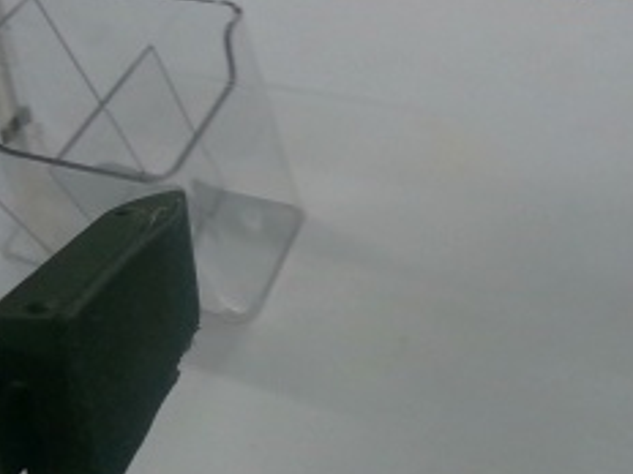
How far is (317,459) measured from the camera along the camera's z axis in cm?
20.1

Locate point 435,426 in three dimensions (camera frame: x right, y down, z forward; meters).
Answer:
(0.041, 0.065, 0.200)

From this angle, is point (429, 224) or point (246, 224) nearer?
point (246, 224)

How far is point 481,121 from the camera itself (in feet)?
0.90

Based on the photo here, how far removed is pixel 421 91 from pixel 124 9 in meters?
0.15

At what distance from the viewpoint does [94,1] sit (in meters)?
0.20

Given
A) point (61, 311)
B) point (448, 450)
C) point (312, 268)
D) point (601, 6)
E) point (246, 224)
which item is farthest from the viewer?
point (601, 6)

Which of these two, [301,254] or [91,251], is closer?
[91,251]

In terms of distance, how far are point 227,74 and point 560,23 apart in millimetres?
202

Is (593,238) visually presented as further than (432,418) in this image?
Yes

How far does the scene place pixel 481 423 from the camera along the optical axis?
19.7 cm

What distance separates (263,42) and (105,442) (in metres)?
0.30

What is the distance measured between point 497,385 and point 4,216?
19.0cm

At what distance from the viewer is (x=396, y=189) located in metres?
0.26

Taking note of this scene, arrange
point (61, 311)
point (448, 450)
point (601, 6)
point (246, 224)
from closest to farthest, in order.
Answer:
point (61, 311), point (448, 450), point (246, 224), point (601, 6)

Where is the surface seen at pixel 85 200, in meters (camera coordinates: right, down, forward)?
(-0.070, -0.011, 0.191)

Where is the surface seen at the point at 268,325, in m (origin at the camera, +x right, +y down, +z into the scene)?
(-0.018, 0.034, 0.233)

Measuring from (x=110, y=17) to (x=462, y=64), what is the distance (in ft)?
0.57

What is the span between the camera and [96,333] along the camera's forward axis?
0.07 metres

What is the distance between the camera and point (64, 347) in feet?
0.22

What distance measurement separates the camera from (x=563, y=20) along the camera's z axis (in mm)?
306

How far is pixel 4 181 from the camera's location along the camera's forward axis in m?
0.20

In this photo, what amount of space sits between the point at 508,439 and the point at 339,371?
0.06 m
